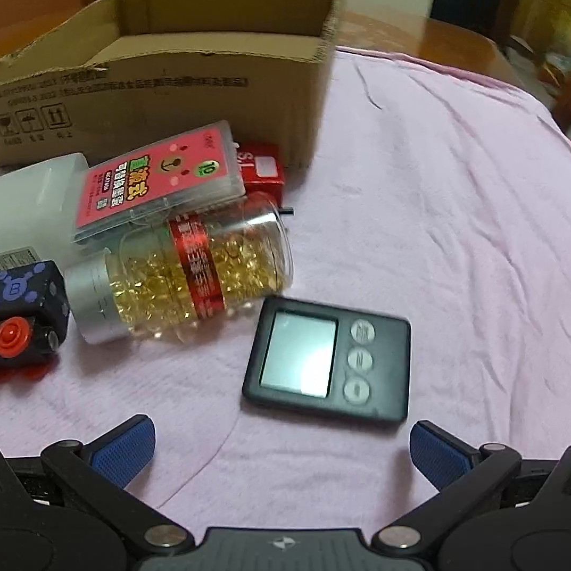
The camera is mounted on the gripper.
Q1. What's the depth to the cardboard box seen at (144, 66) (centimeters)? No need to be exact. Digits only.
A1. 16

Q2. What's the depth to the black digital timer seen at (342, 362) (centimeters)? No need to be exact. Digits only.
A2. 16

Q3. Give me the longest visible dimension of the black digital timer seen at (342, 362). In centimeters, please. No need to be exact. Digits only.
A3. 7

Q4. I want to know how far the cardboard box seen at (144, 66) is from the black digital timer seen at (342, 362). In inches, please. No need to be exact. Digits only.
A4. 7

